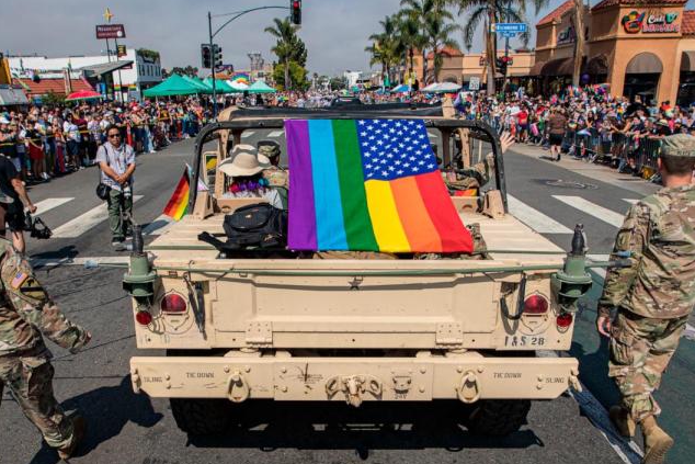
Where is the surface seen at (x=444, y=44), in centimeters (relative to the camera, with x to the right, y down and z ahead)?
(1037, -2033, 5810)

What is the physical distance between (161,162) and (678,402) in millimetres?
16665

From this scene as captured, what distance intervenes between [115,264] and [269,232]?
4.54m

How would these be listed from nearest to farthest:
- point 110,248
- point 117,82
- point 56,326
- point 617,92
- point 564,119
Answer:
point 56,326, point 110,248, point 564,119, point 617,92, point 117,82

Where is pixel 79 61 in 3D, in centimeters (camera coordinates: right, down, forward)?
(-3899, -2467, 7446)

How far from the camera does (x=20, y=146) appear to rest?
12955 mm

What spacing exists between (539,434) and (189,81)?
23.4 m

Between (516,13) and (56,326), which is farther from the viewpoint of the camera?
(516,13)

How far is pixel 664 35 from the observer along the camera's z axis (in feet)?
97.1

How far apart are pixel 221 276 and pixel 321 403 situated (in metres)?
1.69

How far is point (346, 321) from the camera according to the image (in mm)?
3081

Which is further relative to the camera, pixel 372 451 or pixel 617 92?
pixel 617 92

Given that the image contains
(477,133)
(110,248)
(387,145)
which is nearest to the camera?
(387,145)

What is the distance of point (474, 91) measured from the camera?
4527 centimetres

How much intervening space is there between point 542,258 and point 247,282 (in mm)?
1711

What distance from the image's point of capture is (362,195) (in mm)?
3773

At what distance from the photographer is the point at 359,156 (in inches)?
161

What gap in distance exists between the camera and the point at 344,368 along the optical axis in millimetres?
2987

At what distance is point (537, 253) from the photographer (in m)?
3.37

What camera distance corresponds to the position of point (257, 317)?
3.08 meters

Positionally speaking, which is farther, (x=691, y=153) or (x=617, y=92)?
(x=617, y=92)

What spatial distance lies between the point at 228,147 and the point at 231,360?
3.05m

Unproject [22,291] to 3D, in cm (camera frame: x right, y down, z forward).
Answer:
(-174, 32, 277)
